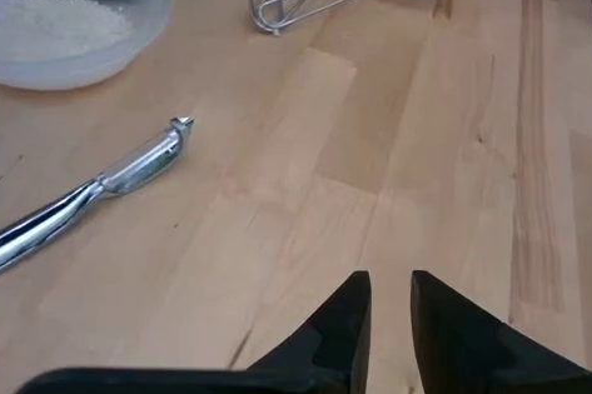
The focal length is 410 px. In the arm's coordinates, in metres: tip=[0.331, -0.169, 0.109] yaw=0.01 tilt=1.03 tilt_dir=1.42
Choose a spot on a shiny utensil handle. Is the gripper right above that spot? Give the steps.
Shiny utensil handle: at (16, 240)
Where the gripper would land: (316, 391)
Gap right in the image ~ -0.156 m
Gap up in the image ~ 0.062 m
Image right, in the arm's axes = (cos(yaw), sin(yaw)) = (cos(0.01), sin(0.01)) = (1.000, 0.010)
Image up, in the arm's axes = (-sin(yaw), cos(yaw)) = (-0.010, 1.000)
Move = gap right * image right + gap up * image up = -0.156 * (1.000, 0.010) + 0.062 * (-0.010, 1.000) = (-0.157, 0.060) m
Target = tip + move = (0.331, -0.169) + (-0.157, 0.060) = (0.174, -0.109) m
Distance to move = sqrt((-0.157)**2 + 0.060**2) = 0.168 m
Lined up (within 0.02 m)? 0.168 >= 0.02, so no
